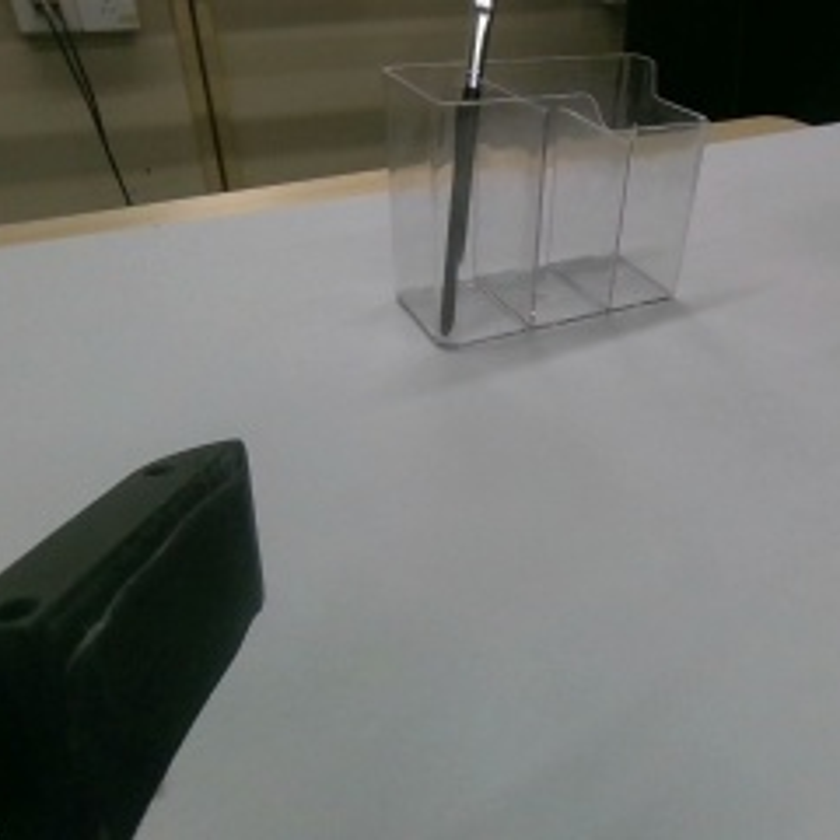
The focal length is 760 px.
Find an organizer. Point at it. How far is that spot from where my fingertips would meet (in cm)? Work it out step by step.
Where the fingertips would meet: pixel (594, 470), depth ≈ 11.4 cm
Organizer: pixel (586, 148), depth ≈ 29.8 cm
Ahead = object depth − fingertip depth = 29.8 − 11.4 = 18.4 cm
Right of the fingertips ≈ 1.2 cm
Down from the fingertips ≈ -11.4 cm
Total distance = √(ahead² + right² + down²) = √(18.4² + 1.2² + (-11.4)²) = 21.7 cm
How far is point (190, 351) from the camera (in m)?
0.311
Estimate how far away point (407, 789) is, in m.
0.170
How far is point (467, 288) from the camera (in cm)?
30.7
